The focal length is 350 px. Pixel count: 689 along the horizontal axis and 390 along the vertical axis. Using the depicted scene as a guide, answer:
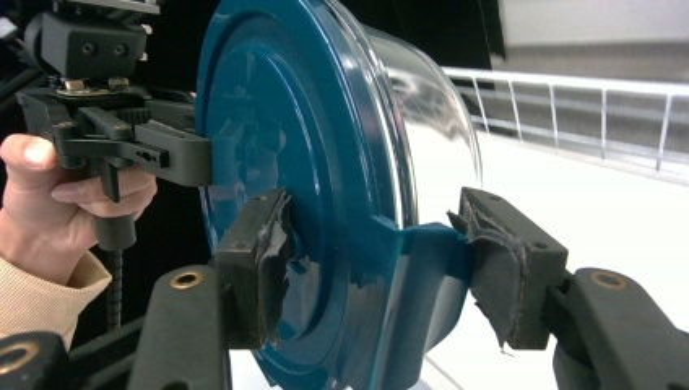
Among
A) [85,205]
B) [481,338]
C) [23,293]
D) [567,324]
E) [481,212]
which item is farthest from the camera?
[481,338]

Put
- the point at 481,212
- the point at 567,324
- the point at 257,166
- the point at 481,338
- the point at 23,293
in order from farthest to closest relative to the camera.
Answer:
the point at 481,338 → the point at 23,293 → the point at 257,166 → the point at 481,212 → the point at 567,324

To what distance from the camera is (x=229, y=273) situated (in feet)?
0.215

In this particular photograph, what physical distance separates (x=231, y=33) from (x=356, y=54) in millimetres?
81

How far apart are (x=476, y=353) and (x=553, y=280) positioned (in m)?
0.318

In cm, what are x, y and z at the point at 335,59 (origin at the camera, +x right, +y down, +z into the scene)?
(-0.2, -3.1, 8.0)

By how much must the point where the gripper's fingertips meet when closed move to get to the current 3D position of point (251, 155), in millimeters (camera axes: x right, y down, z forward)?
(-44, -21, 21)

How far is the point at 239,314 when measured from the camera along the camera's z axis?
0.066 m

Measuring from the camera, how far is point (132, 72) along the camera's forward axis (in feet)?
0.790

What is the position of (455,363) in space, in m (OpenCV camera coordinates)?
(0.109, 0.165, 0.344)

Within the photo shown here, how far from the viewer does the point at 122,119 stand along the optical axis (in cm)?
21.4

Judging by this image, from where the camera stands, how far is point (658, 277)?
0.323 m

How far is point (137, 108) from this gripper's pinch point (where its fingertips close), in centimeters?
18.9

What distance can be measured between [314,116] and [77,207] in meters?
0.254

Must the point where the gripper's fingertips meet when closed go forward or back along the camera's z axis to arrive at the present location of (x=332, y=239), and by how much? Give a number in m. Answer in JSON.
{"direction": "back", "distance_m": 0.025}

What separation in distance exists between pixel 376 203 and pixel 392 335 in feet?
0.096

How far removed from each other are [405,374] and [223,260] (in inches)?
1.98

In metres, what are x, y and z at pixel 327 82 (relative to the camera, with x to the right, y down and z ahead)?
(-0.004, -0.026, 0.083)

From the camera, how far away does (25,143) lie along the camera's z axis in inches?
7.32

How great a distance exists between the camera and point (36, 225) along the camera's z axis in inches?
9.83

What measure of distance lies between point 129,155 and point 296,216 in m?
0.120

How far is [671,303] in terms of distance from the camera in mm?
306

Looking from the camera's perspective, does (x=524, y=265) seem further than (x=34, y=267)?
No

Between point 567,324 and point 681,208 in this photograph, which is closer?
point 567,324

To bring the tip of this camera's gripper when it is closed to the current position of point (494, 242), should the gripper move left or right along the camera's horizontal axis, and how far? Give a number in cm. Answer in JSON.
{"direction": "right", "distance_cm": 2.4}

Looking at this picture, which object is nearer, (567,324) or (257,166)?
(567,324)

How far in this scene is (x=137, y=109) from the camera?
0.219m
